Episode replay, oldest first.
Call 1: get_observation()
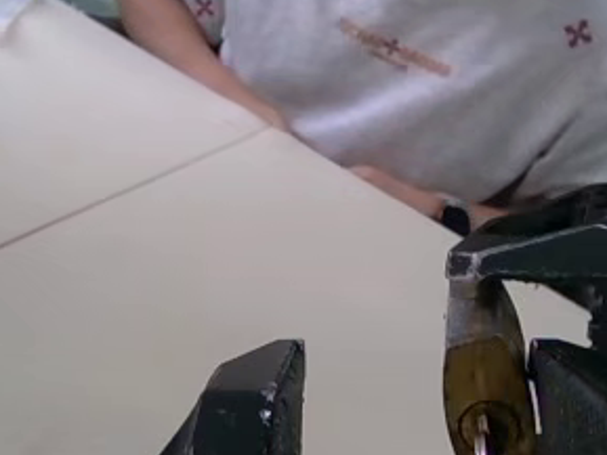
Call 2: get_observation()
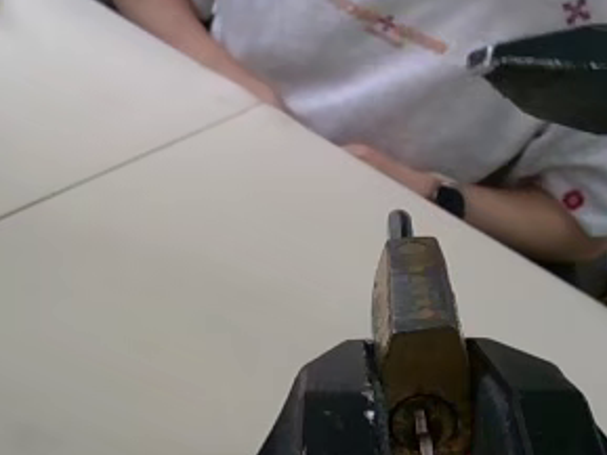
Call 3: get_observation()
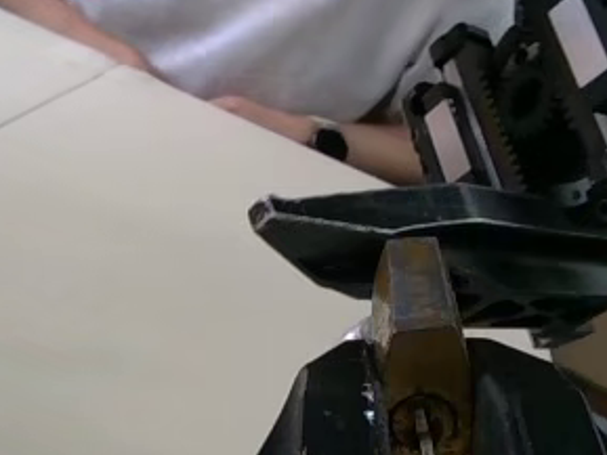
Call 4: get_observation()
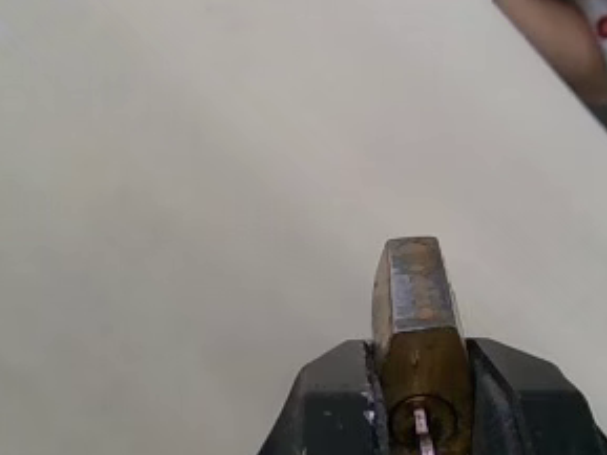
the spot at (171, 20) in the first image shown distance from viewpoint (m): 0.905
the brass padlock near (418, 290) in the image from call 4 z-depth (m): 0.103
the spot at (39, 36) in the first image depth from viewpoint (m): 0.648
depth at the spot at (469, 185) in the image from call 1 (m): 0.868
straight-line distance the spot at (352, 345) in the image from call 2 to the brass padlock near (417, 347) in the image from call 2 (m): 0.008
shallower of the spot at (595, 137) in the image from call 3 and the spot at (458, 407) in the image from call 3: spot at (458, 407) in the image from call 3
